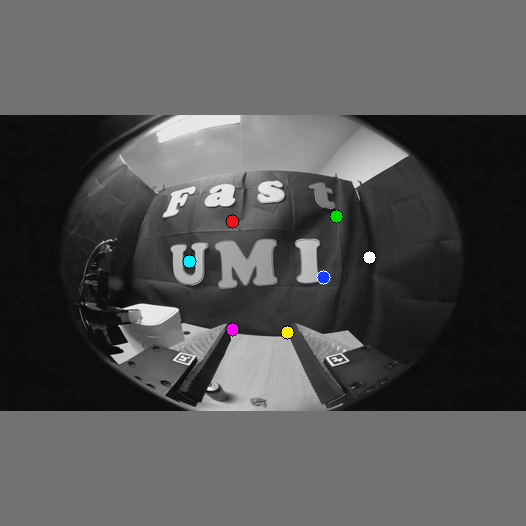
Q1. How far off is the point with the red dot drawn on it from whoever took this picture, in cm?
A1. The image puts the point with the red dot drawn on it at a depth of 80.0cm.

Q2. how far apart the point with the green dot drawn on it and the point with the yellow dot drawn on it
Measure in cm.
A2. The distance separating the point with the green dot drawn on it and the point with the yellow dot drawn on it is roughly 88.5cm.

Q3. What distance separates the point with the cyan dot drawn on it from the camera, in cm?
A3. Along the camera's viewing axis, the point with the cyan dot drawn on it is 77.1cm out.

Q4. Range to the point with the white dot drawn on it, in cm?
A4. The distance between the camera and the point with the white dot drawn on it comes out to 72.7cm.

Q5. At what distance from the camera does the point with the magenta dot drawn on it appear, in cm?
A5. From the lens, the point with the magenta dot drawn on it is about 71.2cm away.

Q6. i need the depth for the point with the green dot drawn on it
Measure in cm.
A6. The z-distance from the camera to the point with the green dot drawn on it is 78.5cm.

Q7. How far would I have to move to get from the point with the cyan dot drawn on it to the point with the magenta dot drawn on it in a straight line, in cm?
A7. Going straight from the point with the cyan dot drawn on it to the point with the magenta dot drawn on it covers 54.1cm.

